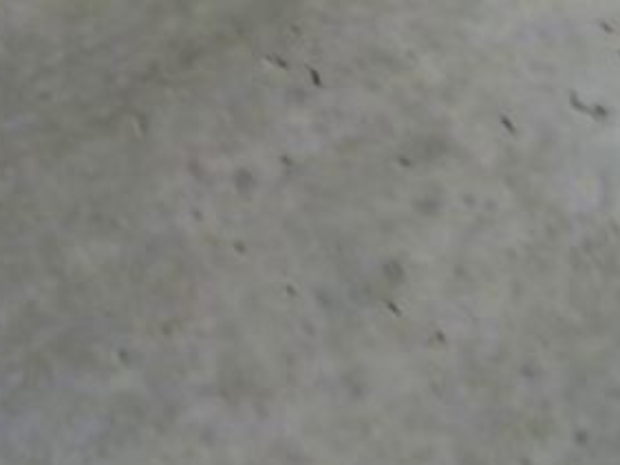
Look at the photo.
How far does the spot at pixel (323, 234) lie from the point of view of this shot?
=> 0.525 meters
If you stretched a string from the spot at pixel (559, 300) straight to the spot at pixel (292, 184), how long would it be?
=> 0.175 meters
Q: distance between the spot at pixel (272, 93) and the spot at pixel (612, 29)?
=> 0.228 meters
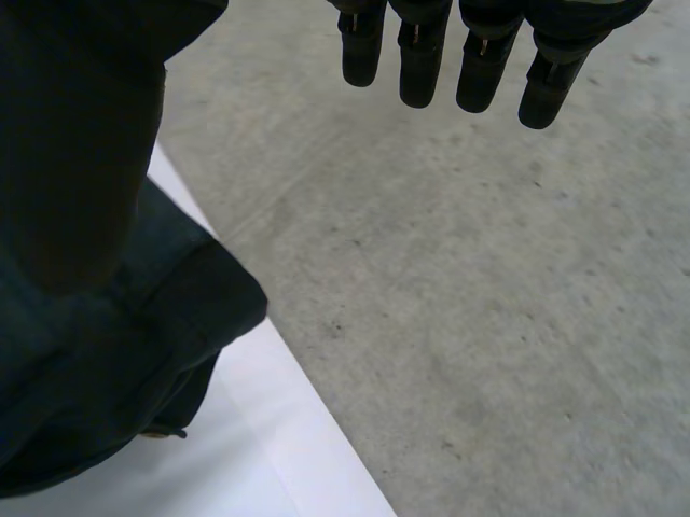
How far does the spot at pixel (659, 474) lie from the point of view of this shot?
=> 0.459 meters
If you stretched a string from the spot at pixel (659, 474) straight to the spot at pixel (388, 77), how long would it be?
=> 0.576 meters
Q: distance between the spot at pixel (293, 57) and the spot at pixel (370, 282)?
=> 0.357 meters
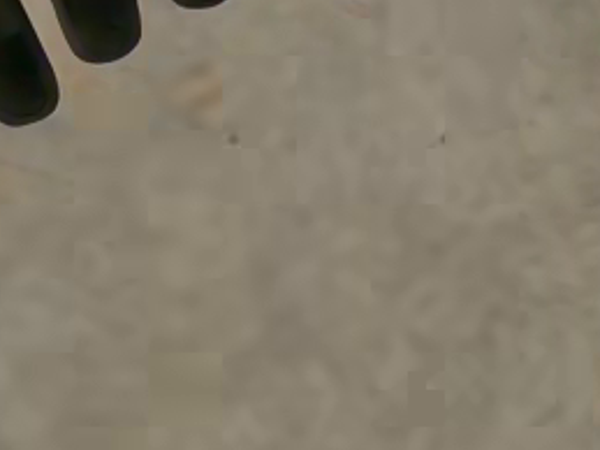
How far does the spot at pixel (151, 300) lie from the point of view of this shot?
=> 0.537 meters
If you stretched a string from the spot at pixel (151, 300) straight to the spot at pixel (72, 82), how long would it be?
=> 0.133 meters
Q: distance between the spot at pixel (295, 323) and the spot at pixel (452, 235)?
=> 0.107 meters
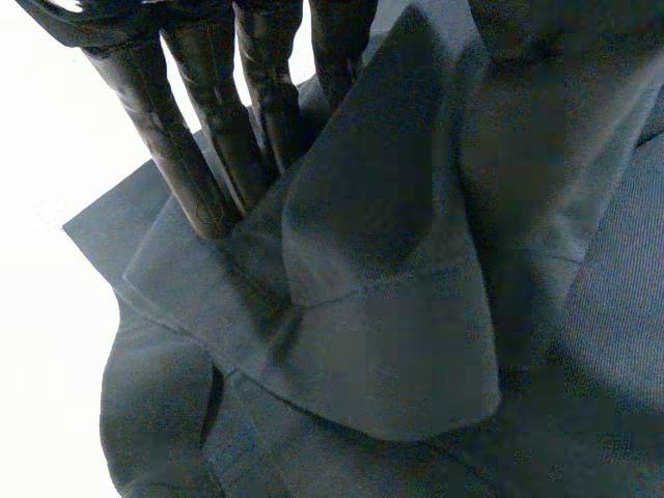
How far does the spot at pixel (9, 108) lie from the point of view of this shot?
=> 0.569 meters
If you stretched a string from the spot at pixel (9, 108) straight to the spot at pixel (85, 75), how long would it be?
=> 0.111 meters
